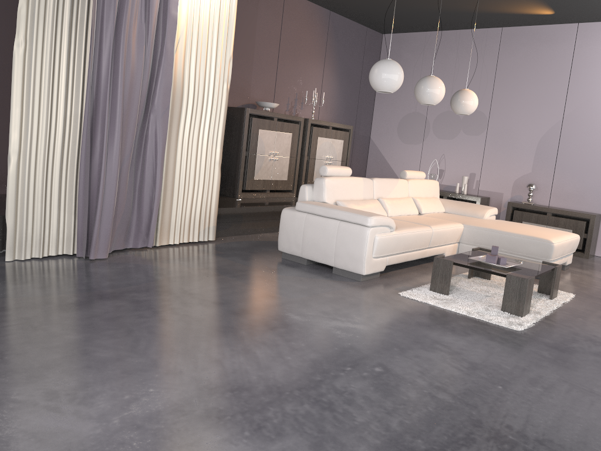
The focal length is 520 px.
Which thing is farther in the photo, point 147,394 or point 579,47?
point 579,47

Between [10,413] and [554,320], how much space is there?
131 inches

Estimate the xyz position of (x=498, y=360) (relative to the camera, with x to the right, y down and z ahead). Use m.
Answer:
(1.05, 0.86, 2.77)

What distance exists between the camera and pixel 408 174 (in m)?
5.94

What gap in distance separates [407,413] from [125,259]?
2.64 metres

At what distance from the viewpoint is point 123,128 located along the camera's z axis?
3.92m

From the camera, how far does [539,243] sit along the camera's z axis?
4.93 meters

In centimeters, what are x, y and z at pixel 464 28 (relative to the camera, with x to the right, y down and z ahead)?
(246, -257, 779)

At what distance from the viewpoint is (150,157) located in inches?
165

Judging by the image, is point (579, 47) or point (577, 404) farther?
point (579, 47)

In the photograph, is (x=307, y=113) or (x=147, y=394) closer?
(x=147, y=394)

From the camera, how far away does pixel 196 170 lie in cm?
474

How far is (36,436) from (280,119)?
5.48 m

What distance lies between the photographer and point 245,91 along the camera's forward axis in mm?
6584

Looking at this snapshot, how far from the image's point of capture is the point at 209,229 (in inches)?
196

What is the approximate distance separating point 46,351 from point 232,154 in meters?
4.17

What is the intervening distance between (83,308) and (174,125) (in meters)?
2.02

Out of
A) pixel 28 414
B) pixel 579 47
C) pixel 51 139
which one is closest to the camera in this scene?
pixel 28 414

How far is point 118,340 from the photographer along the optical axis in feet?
8.16

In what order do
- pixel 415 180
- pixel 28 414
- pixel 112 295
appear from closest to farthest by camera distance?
pixel 28 414, pixel 112 295, pixel 415 180

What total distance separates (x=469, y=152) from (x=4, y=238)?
6.30 meters

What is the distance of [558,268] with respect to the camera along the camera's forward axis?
13.6ft

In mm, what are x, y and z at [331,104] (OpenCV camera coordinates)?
(473, -1457, 7979)
